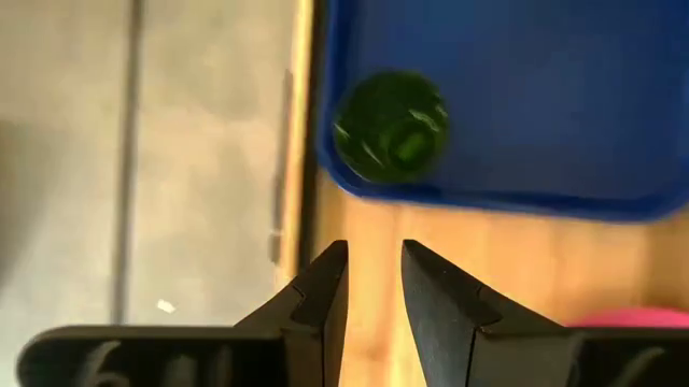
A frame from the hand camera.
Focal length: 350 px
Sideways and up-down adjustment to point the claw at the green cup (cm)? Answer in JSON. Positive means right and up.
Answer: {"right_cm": 2.5, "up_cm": 1.8}
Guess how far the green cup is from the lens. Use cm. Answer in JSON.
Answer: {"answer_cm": 28.0}
